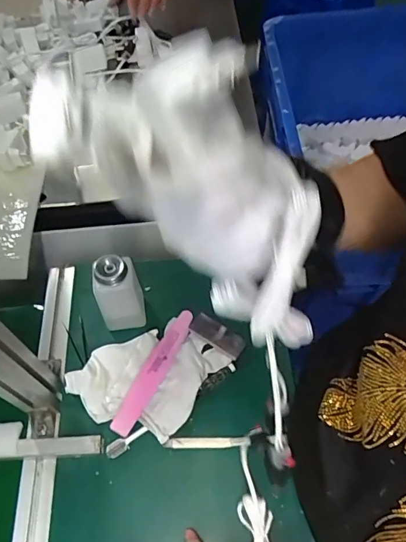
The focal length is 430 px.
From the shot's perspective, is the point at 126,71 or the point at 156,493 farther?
the point at 126,71

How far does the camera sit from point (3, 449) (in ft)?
1.61

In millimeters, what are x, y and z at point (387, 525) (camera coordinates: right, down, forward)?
(110, 152, 260)

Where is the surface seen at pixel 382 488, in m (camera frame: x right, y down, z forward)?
(0.111, 0.135, 0.270)

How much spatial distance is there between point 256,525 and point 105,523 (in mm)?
180

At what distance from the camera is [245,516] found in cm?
40.2

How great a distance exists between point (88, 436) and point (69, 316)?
0.18m

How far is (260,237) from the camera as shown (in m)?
0.22

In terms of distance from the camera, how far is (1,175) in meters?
0.70

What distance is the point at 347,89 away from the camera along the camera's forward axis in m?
0.98

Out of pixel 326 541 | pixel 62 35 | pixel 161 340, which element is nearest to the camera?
pixel 326 541

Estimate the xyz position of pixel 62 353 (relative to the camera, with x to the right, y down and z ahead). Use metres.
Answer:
(-0.193, 0.113, 0.575)

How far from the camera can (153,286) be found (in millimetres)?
635

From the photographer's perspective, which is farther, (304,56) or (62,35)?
(304,56)

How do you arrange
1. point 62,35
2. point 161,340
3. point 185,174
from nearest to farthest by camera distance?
1. point 185,174
2. point 161,340
3. point 62,35

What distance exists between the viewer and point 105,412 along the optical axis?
0.52 m

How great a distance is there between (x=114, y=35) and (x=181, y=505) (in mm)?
767

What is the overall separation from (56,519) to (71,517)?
0.02 m

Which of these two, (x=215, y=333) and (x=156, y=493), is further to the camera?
(x=215, y=333)

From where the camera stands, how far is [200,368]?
54.9 centimetres

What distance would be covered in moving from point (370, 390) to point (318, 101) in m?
0.85

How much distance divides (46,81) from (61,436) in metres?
0.43

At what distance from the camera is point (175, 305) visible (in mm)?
646
